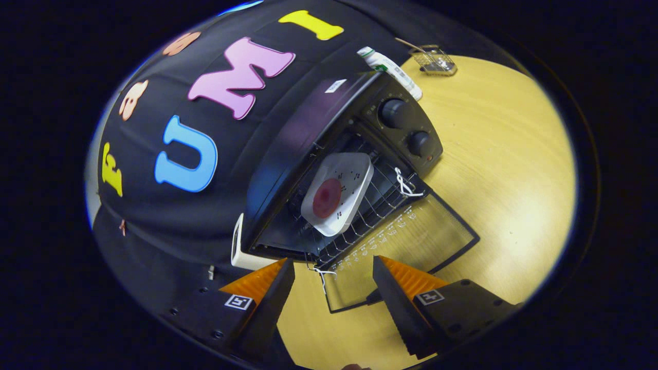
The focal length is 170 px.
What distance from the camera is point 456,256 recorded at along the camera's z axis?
0.16 metres

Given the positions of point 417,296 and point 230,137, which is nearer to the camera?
point 417,296

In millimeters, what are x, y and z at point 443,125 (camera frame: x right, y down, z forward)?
(213, -146, 250)

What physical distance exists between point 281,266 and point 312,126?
15.8 centimetres

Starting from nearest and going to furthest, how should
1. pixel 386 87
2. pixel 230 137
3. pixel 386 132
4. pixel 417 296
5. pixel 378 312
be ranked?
pixel 417 296
pixel 386 87
pixel 386 132
pixel 378 312
pixel 230 137

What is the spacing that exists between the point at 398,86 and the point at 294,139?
5.44 inches

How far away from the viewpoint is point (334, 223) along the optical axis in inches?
9.39

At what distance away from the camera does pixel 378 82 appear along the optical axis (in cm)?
11.9

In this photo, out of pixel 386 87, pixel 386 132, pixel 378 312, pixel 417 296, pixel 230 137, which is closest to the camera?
pixel 417 296

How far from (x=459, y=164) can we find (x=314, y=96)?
259 millimetres

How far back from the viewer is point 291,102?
527mm

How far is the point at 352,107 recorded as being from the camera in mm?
131

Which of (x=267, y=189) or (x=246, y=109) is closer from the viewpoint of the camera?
(x=267, y=189)

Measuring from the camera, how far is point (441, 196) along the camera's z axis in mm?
222

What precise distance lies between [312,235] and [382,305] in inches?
7.91

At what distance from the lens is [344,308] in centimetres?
21.3

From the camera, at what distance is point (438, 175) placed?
0.24m

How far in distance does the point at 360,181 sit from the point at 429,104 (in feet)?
0.94

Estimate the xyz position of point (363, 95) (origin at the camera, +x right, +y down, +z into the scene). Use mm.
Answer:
(27, -99, 126)

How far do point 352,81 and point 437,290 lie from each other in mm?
212

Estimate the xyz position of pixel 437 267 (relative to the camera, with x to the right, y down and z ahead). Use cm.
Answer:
(14.4, 12.0, 17.8)

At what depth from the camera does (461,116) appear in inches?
8.69
